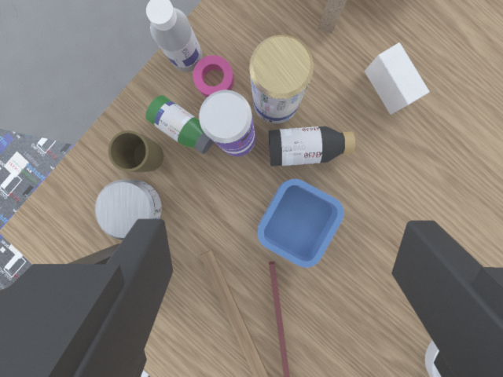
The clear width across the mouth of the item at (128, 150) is 5cm.
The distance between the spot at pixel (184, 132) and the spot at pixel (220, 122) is 11cm.
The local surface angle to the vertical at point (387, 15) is 90 degrees.
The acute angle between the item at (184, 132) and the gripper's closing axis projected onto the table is 35 degrees.
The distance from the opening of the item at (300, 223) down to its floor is 3cm.
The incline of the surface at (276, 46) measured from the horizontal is 0 degrees.
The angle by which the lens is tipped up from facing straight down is 3 degrees.
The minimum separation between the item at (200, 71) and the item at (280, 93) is 3cm.
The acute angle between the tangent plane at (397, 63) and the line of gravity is 90 degrees.
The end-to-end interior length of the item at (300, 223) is 9cm.
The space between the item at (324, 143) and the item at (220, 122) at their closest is 2cm.
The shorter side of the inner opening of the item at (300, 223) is 8cm.
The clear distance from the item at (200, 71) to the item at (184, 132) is 3cm.
